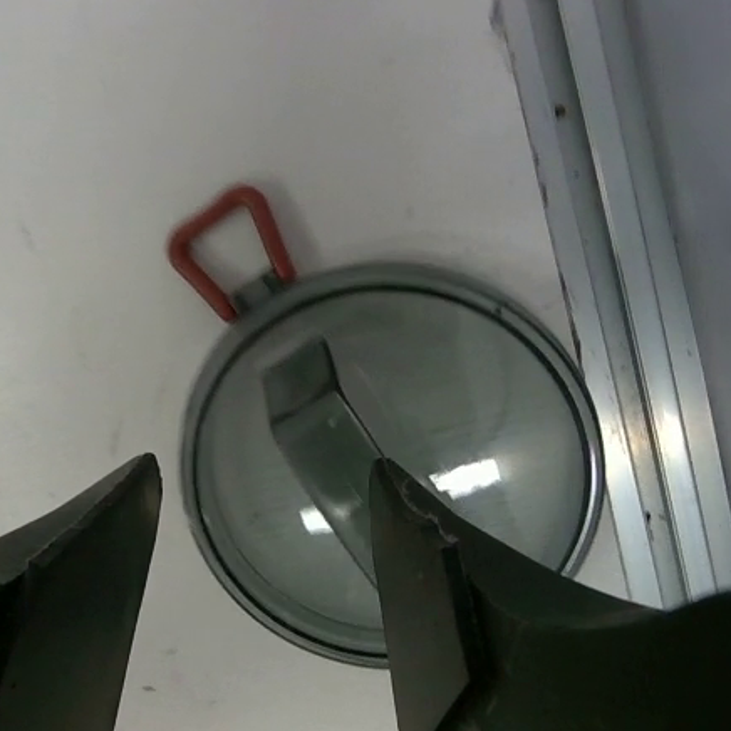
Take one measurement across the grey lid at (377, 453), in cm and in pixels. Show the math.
Real span: about 14.2 cm
Opposite edges: (200, 543), (567, 358)
Span in the image = sqrt((567 - 200)^2 + (543 - 358)^2) = 411 px
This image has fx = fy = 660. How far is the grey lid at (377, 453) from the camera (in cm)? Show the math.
Distance = focal length * real span / span in the image = 660 * 14.2 / 411 = 22.8 cm
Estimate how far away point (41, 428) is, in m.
0.252
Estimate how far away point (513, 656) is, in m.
0.058
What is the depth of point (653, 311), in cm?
21.3
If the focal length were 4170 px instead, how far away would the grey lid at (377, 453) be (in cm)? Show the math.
Distance = focal length * real span / span in the image = 4170 * 14.2 / 411 = 144.1 cm
